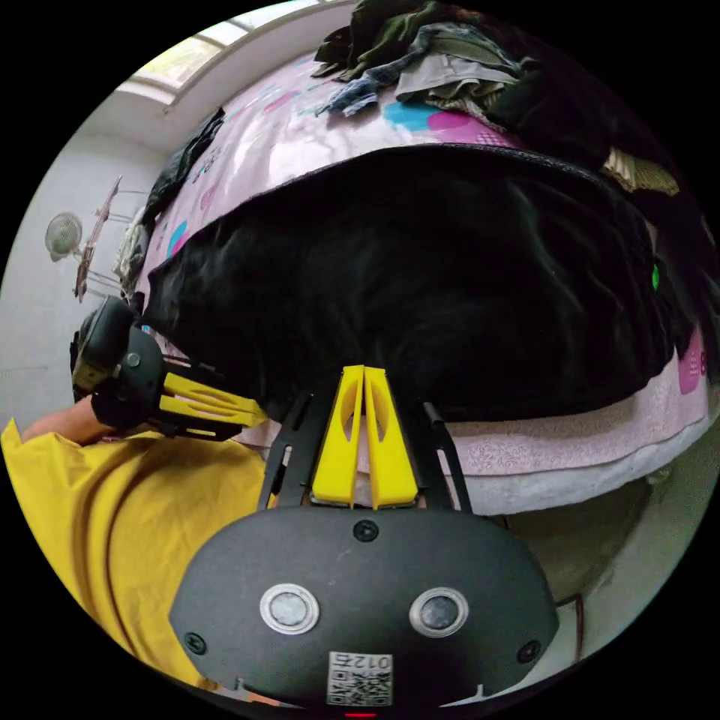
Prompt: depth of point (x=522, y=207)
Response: about 12.3 cm

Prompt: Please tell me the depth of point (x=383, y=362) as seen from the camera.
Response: about 19.3 cm

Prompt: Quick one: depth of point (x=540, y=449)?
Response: about 16.0 cm

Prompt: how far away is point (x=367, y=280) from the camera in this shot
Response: about 20.5 cm

